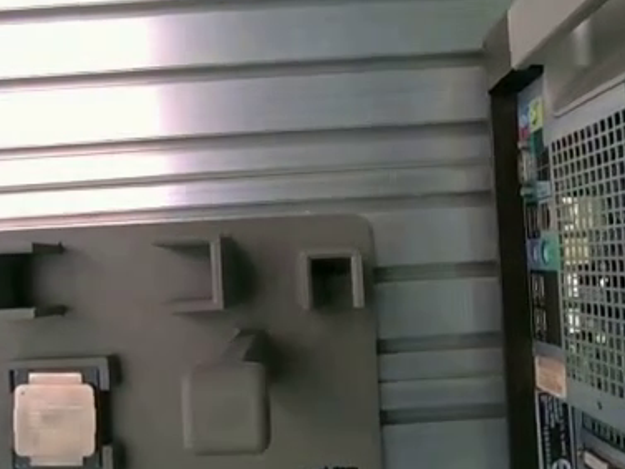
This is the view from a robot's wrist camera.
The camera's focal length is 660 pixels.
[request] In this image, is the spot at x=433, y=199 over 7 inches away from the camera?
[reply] Yes
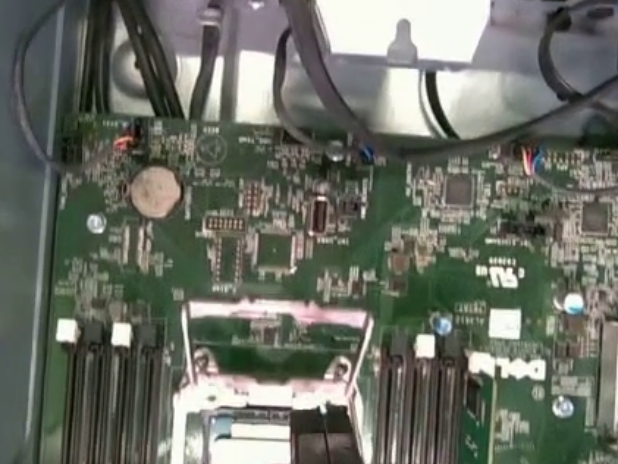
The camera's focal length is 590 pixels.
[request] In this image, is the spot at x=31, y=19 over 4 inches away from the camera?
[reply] Yes
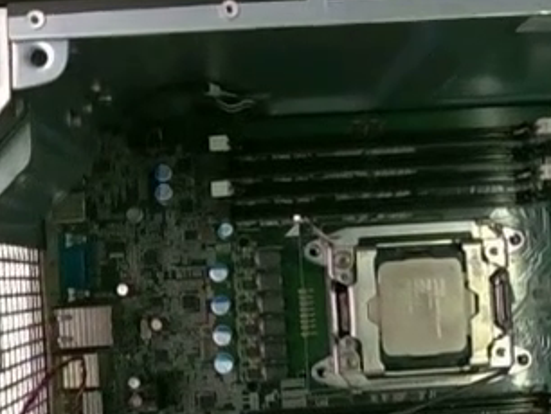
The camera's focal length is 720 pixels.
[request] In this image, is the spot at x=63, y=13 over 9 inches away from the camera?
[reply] No
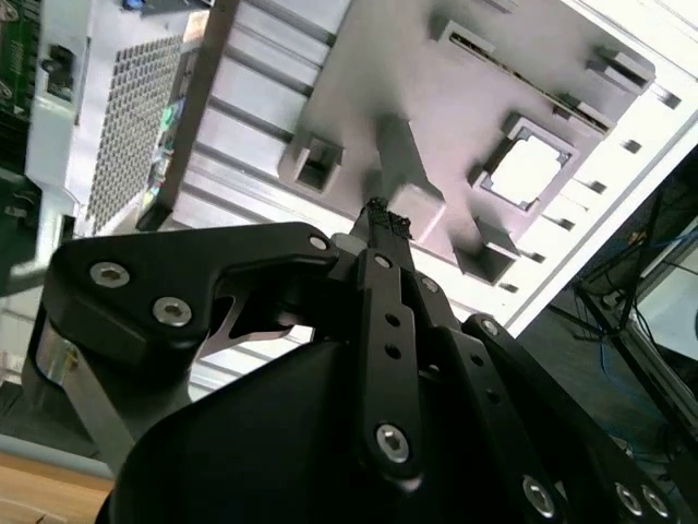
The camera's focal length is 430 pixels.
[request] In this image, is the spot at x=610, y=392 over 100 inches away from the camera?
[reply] No
